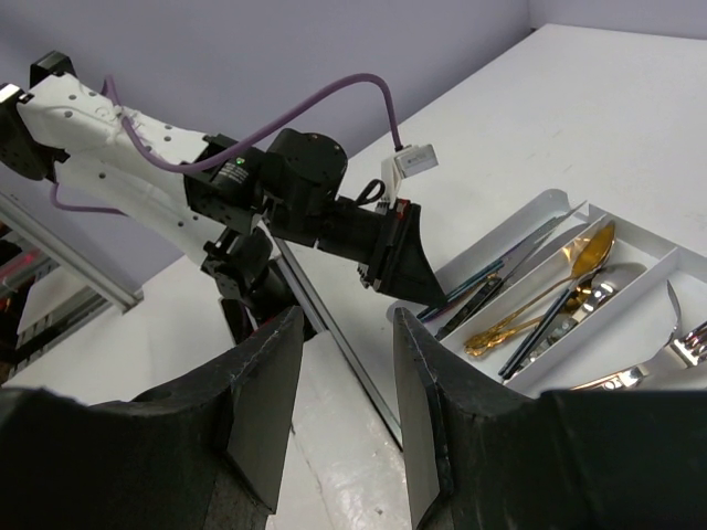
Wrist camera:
What depth does the camera see point (235, 332) at? (Unit: cm)
Answer: Point (235, 332) lies at roughly 64.9 centimetres from the camera.
By what amount is point (90, 19) deeper than point (636, 310)? (Unit: cm)
Answer: Taking point (636, 310) as the reference, point (90, 19) is farther away by 19.6 centimetres.
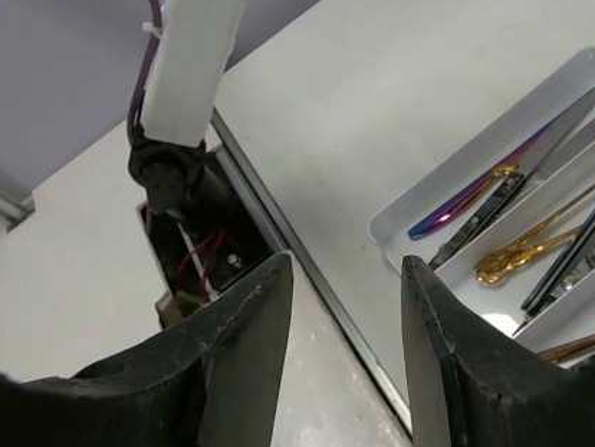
What depth does the camera see point (13, 312) at? (Unit: cm)
Answer: Point (13, 312) lies at roughly 71.8 centimetres from the camera.
By what amount is point (582, 233) deeper than point (490, 414)? (Unit: cm)
Answer: Taking point (490, 414) as the reference, point (582, 233) is farther away by 35.1 centimetres.
